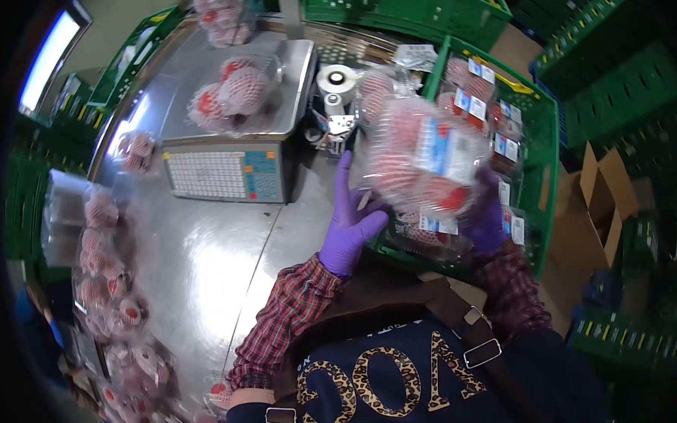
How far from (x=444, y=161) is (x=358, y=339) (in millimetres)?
221

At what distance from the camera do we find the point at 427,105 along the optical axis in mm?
241

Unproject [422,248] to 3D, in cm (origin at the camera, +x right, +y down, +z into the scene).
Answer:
(17.3, 7.7, 46.1)

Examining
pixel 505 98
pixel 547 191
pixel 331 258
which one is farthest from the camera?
pixel 505 98

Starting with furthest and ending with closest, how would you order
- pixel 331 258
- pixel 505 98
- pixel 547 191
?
pixel 505 98 → pixel 547 191 → pixel 331 258

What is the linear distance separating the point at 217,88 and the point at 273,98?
0.357 ft

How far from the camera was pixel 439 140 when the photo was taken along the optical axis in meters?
0.235

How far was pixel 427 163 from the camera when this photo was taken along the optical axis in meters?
0.235

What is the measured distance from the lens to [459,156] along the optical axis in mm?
242

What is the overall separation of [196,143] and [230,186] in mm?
127

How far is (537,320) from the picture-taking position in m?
0.215

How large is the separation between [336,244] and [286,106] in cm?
28.9

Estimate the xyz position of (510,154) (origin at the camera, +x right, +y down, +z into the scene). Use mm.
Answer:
(484, -166, 517)

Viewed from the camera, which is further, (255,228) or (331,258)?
(255,228)

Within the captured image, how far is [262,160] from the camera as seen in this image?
0.444 metres

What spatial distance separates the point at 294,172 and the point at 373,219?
0.352 metres

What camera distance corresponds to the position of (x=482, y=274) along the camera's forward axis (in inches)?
11.29

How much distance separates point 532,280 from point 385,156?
309 mm

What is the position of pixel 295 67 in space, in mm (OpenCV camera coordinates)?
(-98, -307, 427)

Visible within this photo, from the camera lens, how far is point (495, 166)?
56.7 cm

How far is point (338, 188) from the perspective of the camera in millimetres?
291
